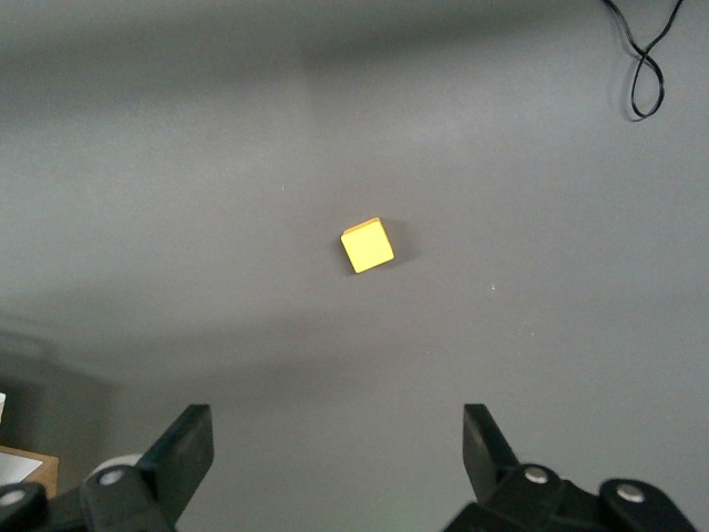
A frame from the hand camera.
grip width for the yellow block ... 2.0 in
